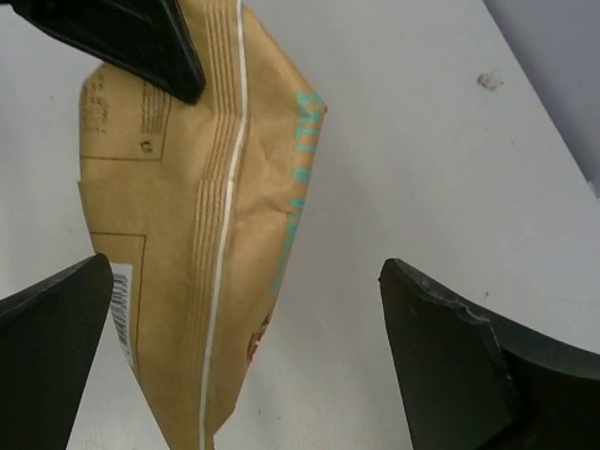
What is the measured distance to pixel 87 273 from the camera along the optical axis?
128 mm

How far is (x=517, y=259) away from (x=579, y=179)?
0.13 m

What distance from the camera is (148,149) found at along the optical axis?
21.0 cm

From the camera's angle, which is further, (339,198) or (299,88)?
(339,198)

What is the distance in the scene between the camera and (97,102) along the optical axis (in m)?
0.22

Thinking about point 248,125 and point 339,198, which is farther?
point 339,198

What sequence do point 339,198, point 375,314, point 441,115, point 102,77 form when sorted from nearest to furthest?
point 102,77
point 375,314
point 339,198
point 441,115

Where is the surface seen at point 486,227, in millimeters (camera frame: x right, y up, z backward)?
(200, -2, -537)

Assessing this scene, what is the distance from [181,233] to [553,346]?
14.4 cm

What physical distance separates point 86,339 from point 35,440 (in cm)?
3.2

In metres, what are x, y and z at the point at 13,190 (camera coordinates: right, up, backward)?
(-0.310, 0.037, -0.500)

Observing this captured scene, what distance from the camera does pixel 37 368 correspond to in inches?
3.89

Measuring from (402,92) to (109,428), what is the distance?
1.577 ft

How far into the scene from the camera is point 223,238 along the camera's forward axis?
7.43 inches

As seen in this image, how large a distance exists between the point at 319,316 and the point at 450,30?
0.41 m

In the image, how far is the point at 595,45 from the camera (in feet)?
1.72

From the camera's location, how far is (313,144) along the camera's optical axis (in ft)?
0.67

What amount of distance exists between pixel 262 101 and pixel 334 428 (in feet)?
1.14

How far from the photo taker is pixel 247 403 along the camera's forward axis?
1.475 ft

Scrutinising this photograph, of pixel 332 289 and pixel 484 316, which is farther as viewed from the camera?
pixel 332 289

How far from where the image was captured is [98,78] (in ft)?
0.72

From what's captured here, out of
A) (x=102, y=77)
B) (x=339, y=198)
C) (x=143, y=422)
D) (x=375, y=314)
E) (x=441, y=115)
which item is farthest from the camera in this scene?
(x=441, y=115)

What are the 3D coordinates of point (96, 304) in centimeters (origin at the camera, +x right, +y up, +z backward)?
(-5.8, -2.3, -13.5)
